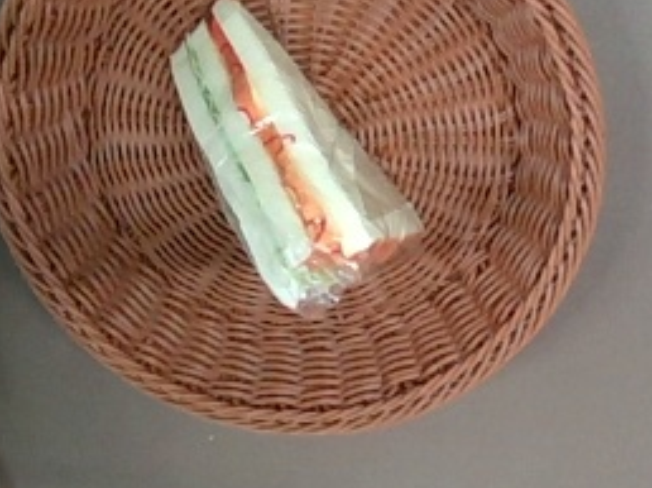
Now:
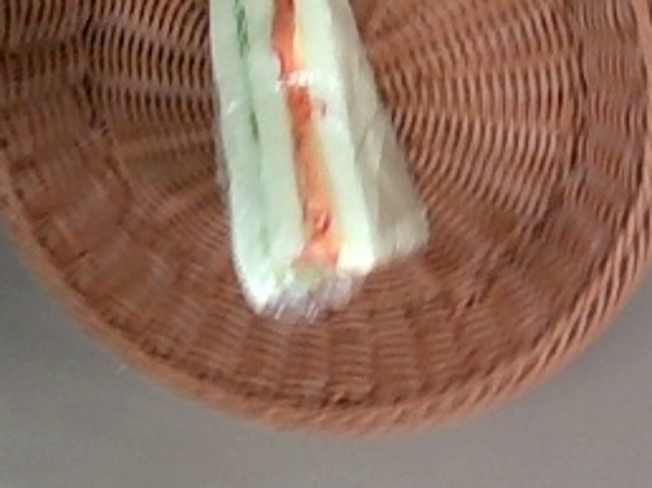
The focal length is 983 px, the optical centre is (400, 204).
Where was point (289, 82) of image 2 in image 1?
[258, 128]
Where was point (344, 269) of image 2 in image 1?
[350, 255]
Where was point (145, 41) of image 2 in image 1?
[139, 147]
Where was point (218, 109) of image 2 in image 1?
[213, 174]
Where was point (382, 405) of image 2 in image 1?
[434, 379]
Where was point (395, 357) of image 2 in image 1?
[431, 335]
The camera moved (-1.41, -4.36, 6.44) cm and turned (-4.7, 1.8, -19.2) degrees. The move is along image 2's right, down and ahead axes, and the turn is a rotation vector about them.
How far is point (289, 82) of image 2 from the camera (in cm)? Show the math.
In image 1: (258, 128)
Lens distortion: small
Corrected for the turn = (258, 128) rotated by (4.7, -1.8, 19.2) degrees = (272, -1)
Parallax in y = -1 − 82 = -83 px
Pixels from centre = -1 − 204 = -205 px
Depth = (focal length × move down − pixels from centre × move ahead) ÷ parallax = (983 × (-4.36) − (-205) × 6.44) ÷ (-83) = (-4285.88 − (-1320.2)) ÷ (-83) = -2965.68 ÷ (-83) = 35.7 cm
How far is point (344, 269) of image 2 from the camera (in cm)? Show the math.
In image 1: (350, 255)
Lens distortion: small
Corrected for the turn = (350, 255) rotated by (4.7, -1.8, 19.2) degrees = (319, 151)
Parallax in y = 151 − 269 = -118 px
Pixels from centre = 151 − 204 = -53 px
Depth = (focal length × move down − pixels from centre × move ahead) ÷ parallax = (983 × (-4.36) − (-53) × 6.44) ÷ (-118) = (-4285.88 − (-341.32)) ÷ (-118) = -3944.56 ÷ (-118) = 33.4 cm
